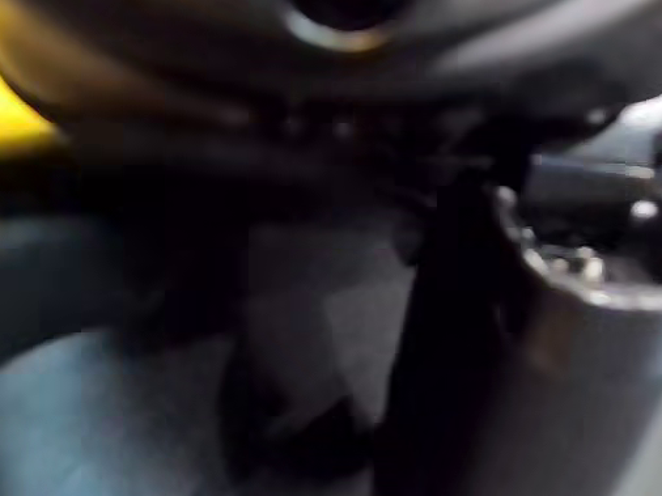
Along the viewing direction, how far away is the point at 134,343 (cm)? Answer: 8.7cm
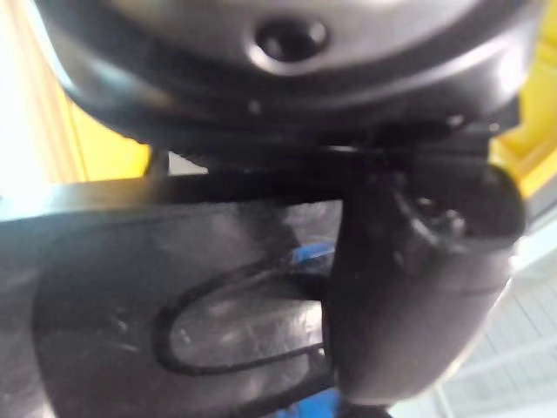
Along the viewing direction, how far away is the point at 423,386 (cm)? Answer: 6.9cm
